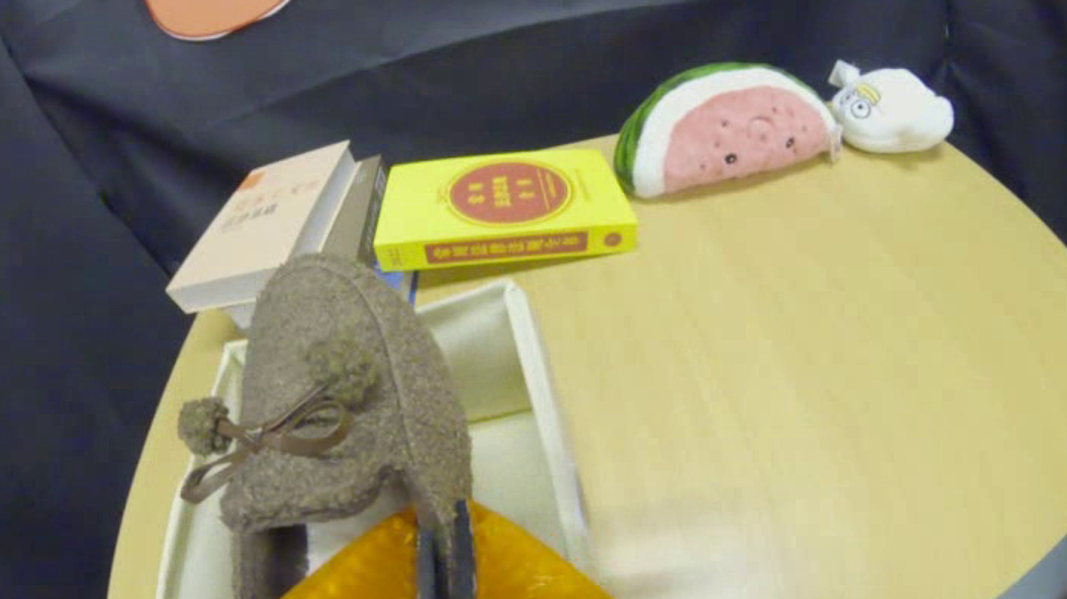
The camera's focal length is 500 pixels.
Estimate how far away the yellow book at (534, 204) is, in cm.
53.6
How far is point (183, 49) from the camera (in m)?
0.626
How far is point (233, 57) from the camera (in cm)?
65.3
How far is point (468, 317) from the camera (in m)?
0.256
